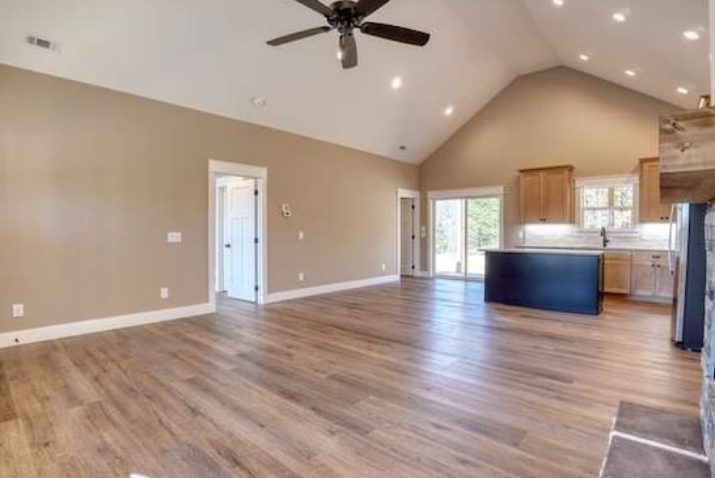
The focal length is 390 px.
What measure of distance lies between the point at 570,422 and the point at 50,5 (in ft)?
18.2

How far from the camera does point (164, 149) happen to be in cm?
526

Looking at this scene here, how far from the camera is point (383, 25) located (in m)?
3.34

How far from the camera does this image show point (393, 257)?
936 centimetres

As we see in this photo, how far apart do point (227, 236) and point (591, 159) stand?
7234mm

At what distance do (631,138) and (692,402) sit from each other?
599 cm

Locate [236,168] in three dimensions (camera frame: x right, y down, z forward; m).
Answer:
(-1.92, -1.12, 6.07)

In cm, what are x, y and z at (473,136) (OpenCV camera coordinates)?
(273, -242, 913)

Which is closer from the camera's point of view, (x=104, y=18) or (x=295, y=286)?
(x=104, y=18)

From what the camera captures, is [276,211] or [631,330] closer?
[631,330]

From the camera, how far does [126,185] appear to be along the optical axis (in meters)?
4.90

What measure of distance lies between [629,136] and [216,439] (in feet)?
27.1

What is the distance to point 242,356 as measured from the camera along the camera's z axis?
12.5 feet

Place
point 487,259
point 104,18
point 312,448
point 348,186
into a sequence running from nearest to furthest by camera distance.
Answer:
point 312,448, point 104,18, point 487,259, point 348,186

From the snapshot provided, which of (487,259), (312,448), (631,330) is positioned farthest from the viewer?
(487,259)

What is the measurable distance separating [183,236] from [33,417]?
3198mm

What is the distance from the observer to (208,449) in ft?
7.28

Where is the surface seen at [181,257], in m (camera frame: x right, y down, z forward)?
(-2.52, 0.26, 5.49)

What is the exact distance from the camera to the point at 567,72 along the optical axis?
7819 mm

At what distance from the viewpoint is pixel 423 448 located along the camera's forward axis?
2232mm

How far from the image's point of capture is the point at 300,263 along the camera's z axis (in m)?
7.10

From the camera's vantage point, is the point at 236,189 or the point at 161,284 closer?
the point at 161,284

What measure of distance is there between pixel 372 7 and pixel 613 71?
5597 mm
